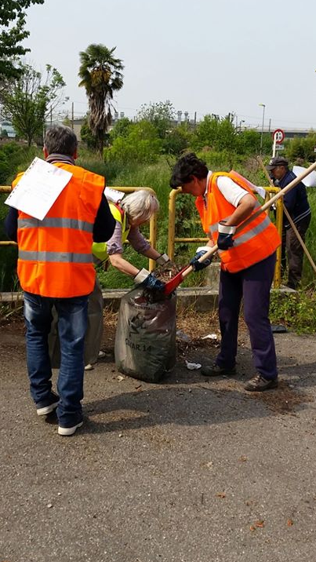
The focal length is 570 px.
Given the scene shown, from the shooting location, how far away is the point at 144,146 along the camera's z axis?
2888 cm

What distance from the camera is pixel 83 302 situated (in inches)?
123

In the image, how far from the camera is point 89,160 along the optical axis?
2113 cm

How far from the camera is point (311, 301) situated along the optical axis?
5813 mm

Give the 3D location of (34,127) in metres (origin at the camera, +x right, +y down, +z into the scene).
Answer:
(-8.07, -9.98, 36.65)

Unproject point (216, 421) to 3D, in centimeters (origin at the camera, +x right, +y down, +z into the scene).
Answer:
(35, 84, 348)

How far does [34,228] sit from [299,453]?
1.88 metres

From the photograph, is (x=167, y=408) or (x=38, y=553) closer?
(x=38, y=553)

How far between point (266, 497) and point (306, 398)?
4.13 ft

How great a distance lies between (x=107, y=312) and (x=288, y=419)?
2254 millimetres

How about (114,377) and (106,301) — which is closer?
(114,377)

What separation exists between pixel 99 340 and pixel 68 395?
2.19 ft

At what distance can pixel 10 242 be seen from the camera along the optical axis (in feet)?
16.0

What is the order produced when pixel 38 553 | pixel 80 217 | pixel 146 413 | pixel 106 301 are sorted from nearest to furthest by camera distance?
pixel 38 553
pixel 80 217
pixel 146 413
pixel 106 301

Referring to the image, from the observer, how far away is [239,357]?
15.3 ft

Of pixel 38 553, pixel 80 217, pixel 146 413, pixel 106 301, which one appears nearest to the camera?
pixel 38 553

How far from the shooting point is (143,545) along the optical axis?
2.40 metres

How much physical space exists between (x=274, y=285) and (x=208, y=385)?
7.53 feet

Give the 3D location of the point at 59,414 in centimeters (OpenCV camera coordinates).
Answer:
(-54, 73, 317)

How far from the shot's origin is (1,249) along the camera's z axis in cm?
1513

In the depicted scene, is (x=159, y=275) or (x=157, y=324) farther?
(x=159, y=275)

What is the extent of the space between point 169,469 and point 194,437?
370 millimetres

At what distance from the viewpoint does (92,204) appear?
9.80ft
